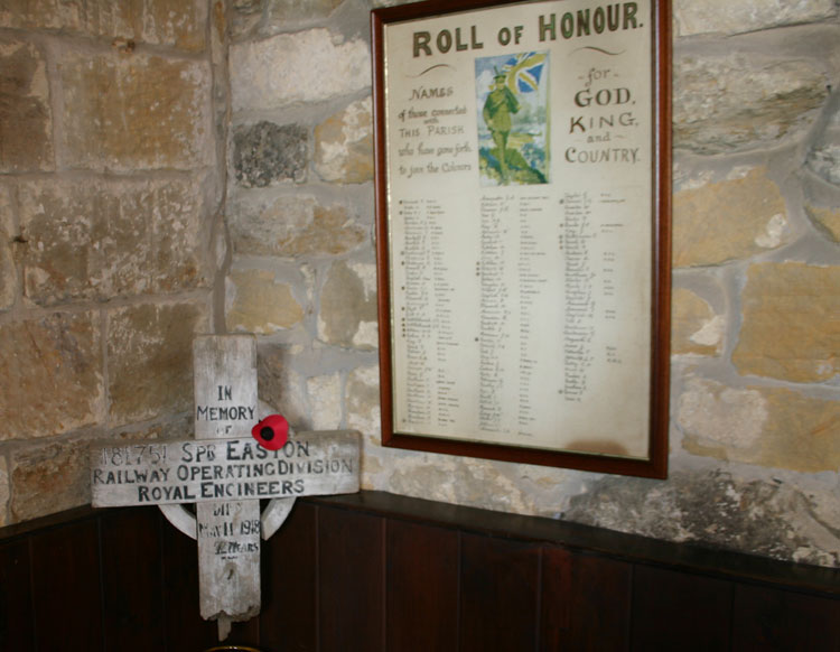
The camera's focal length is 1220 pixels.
1. Give the 3D distance separating the point at (703, 249) and the white wooden cross at (225, 476). Round it. Say it as you would aloud.
One hundred nine centimetres.
2. What distance separates the point at (749, 449) from the camera? Round it. Say it as you would aloud.
Two hundred thirty centimetres.
3. Say the depth of the point at (703, 249). Round it. Say it as you would aloud.
Two hundred thirty centimetres.
